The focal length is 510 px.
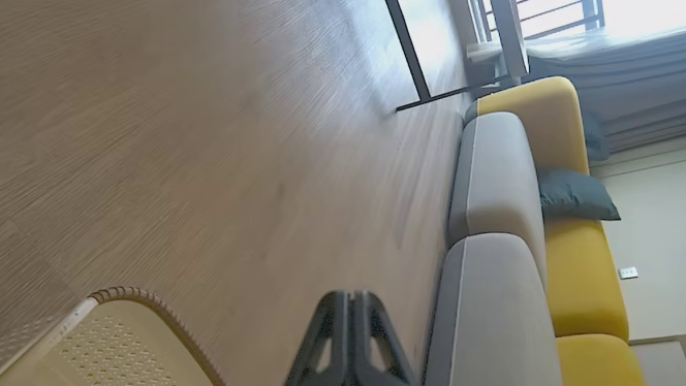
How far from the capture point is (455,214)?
2.07 m

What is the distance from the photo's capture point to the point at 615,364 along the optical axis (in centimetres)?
177.0

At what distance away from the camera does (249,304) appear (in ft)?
2.68

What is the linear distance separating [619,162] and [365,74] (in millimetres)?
2565

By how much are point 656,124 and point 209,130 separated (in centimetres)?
343.1

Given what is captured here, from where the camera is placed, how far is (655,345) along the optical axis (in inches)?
81.26

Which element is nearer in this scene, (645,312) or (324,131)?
(324,131)

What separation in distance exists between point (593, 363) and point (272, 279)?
4.889 feet

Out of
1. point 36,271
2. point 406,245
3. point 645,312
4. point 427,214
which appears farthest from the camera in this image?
point 645,312

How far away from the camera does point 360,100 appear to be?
4.900ft

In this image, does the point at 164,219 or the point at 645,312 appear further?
the point at 645,312

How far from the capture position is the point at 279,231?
952 mm

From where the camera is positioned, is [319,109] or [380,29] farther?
[380,29]

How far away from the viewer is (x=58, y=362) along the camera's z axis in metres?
0.49

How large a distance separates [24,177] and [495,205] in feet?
5.64

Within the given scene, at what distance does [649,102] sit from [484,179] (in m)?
1.87

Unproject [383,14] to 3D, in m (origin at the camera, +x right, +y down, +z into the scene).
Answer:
(0.149, -0.655, 1.923)

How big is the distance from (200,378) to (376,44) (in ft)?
4.82

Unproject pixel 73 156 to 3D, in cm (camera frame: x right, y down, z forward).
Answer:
(-31.1, -4.1, 60.0)

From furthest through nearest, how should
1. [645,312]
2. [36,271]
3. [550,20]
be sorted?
[550,20], [645,312], [36,271]

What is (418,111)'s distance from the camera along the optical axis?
2.09 meters

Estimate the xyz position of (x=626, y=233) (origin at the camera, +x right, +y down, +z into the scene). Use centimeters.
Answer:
(161.4, 23.0, 278.8)

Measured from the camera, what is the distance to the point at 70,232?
0.57 meters
